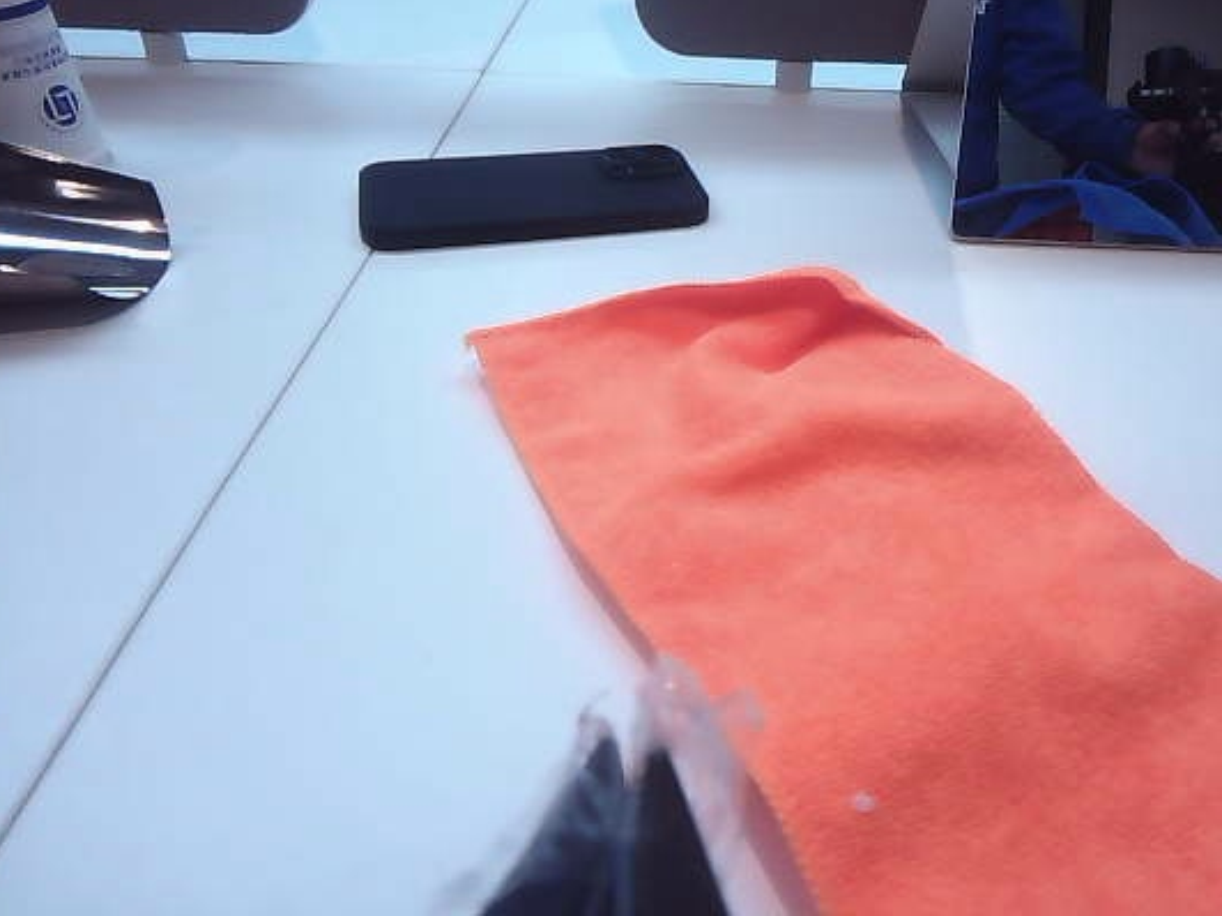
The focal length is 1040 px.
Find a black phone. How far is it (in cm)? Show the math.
Position in the image: (532, 196)
Opposite edges: (361, 208), (701, 185)
Size in the image = sqrt((701 - 361)^2 + (208 - 185)^2) = 341 px
True size: about 16.1 cm
Depth = focal length * true size / size in the image = 1040 * 16.1 / 341 = 49.1 cm
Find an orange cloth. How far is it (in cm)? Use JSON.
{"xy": [1027, 714], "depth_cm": 24.8}
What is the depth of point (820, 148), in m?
0.593
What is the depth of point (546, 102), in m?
0.637
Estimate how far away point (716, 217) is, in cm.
51.2
